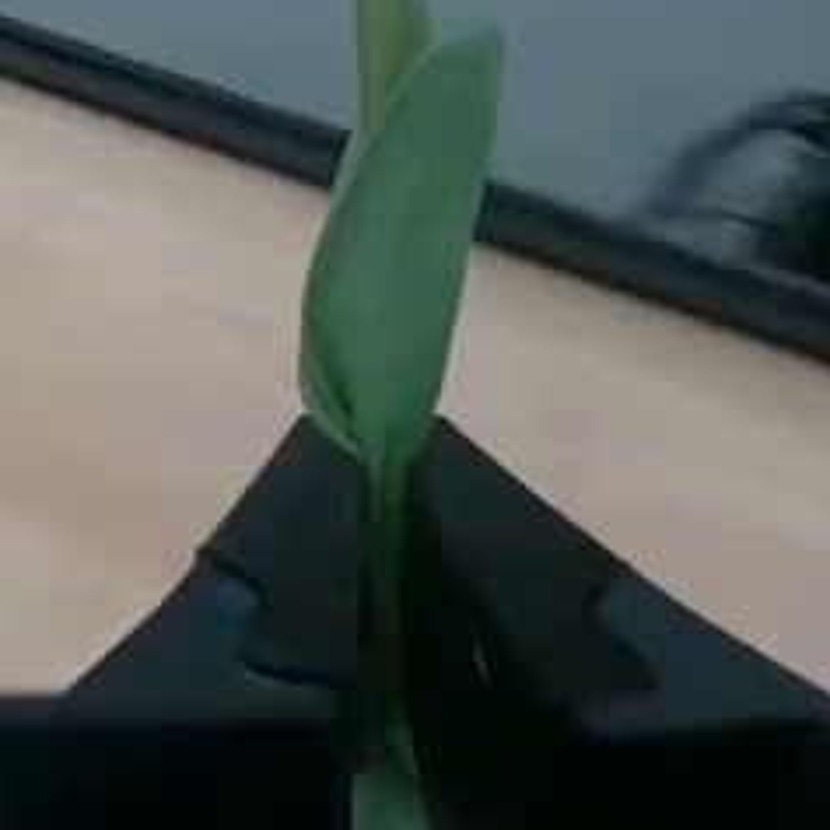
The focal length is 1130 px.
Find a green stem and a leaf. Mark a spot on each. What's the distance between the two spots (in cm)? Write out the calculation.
Green stem: pixel (393, 26), depth ≈ 9.7 cm
Leaf: pixel (386, 278), depth ≈ 9.3 cm
Gap in the image plane ≈ 2.2 cm
Depth gap = 9.7 - 9.3 = 0.4 cm
Straight-line distance = √(gap in the image plane² + depth gap²) = √(2.2² + 0.4²) = 2.2 cm
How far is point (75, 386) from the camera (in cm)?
41.2
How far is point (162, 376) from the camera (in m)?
0.411
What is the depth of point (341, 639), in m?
0.063
